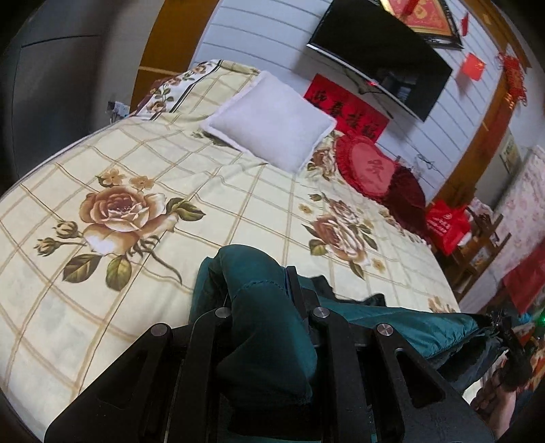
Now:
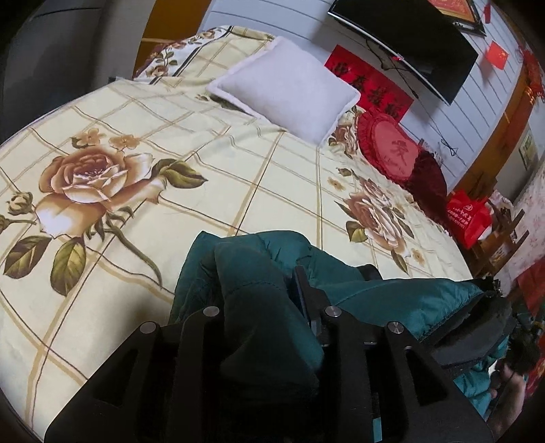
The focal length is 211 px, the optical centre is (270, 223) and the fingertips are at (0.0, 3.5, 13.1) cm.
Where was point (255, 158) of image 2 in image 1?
[240, 193]
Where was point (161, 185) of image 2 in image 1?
[175, 219]
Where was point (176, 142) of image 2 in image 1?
[181, 183]
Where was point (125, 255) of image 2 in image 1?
[158, 266]
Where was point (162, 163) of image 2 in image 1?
[172, 201]
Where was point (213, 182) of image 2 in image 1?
[209, 215]
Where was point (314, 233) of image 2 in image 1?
[281, 251]
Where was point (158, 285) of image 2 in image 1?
[181, 283]
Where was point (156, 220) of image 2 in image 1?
[174, 243]
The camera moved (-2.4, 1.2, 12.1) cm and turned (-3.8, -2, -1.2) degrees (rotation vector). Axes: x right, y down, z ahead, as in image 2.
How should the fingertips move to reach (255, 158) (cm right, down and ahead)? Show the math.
Same point in image 1: (240, 193)
Lens distortion: too large to triangulate
Depth by eye ≈ 35.4 cm
Right of the camera ≈ -2.5 cm
Down from the camera ≈ -11.2 cm
From the fingertips = (right, down, depth) − fingertips = (-2.5, -11.2, 35.4) − (0.0, 3.5, 13.1) = (-2.5, -14.7, 22.3) cm
Would closing now pinch that exact spot? no
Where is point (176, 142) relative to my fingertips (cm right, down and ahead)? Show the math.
Same point in image 1: (181, 183)
Lens distortion: too large to triangulate
Depth by eye ≈ 28.8 cm
Right of the camera ≈ -14.6 cm
Down from the camera ≈ -12.6 cm
From the fingertips = (right, down, depth) − fingertips = (-14.6, -12.6, 28.8) − (0.0, 3.5, 13.1) = (-14.6, -16.1, 15.7) cm
Would closing now pinch that exact spot? no
